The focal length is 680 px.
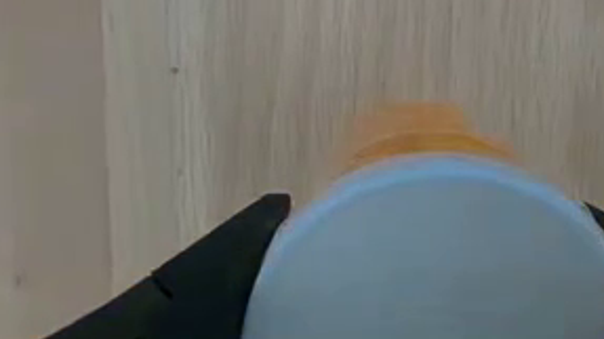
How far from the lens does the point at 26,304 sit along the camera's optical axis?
0.228 m

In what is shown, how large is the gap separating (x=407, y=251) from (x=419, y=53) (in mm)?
85

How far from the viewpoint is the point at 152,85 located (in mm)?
207

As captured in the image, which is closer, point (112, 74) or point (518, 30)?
point (518, 30)

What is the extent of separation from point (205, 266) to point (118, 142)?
0.140 m

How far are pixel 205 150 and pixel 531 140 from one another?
0.075 meters

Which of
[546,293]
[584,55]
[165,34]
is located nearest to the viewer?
[546,293]

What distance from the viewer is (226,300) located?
0.075 metres

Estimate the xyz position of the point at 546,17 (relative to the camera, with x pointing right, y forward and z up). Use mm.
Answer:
(54, 144, 33)

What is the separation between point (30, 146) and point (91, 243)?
1.38 inches

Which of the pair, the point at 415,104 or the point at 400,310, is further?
the point at 415,104

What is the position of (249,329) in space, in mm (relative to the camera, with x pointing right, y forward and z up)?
(-5, 70, -16)

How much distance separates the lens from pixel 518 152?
151mm

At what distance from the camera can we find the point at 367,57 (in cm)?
15.2

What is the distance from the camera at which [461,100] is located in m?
0.151

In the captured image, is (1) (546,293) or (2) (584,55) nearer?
(1) (546,293)

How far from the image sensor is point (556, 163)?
0.493 feet

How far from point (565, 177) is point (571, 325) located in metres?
0.086

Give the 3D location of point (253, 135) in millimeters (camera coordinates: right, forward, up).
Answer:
(-11, 160, 8)

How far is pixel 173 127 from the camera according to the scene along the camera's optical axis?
8.22 inches

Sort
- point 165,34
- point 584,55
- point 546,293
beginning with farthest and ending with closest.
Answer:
point 165,34
point 584,55
point 546,293

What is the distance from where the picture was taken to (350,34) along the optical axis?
152 millimetres

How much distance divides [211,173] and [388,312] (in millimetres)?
95
